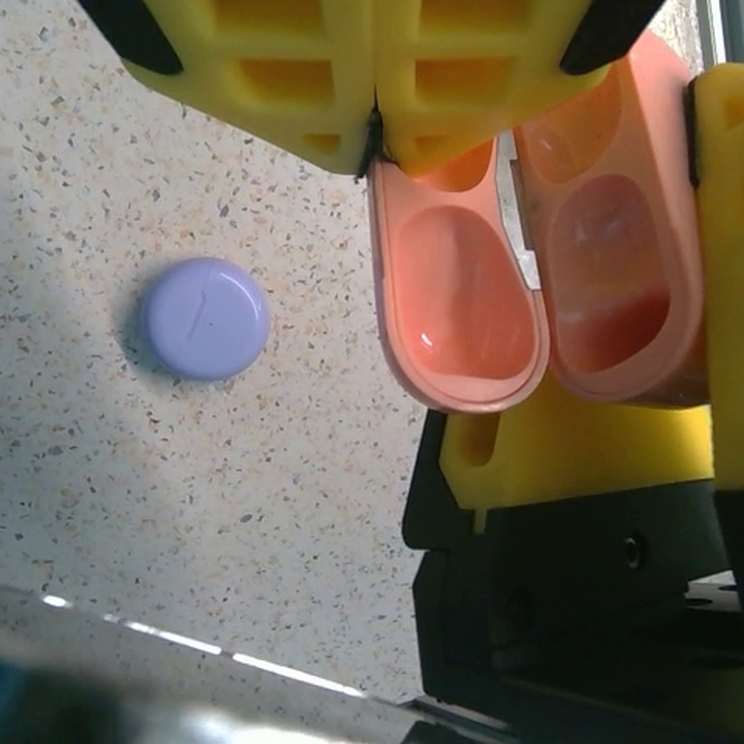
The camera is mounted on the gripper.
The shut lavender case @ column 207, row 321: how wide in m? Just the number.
0.048

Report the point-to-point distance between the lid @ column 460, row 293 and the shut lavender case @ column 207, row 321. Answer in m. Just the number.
0.169

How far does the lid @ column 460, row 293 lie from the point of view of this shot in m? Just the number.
0.083

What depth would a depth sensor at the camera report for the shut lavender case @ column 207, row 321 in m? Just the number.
0.233

